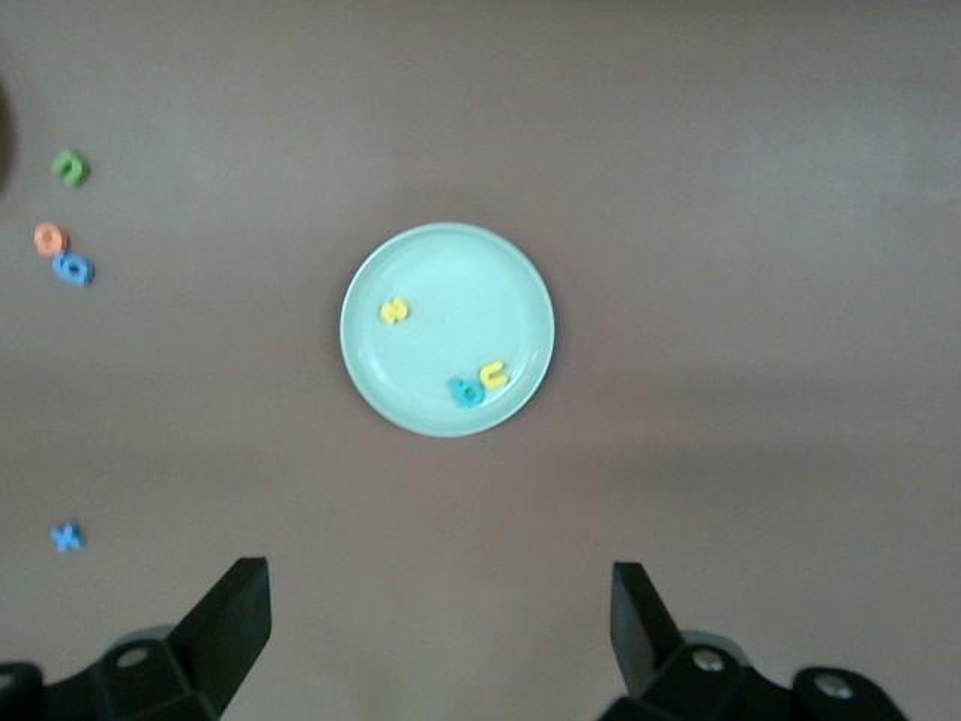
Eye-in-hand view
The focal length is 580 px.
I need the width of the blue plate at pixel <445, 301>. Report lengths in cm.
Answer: roughly 19.9 cm
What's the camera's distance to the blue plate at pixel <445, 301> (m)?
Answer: roughly 0.555 m
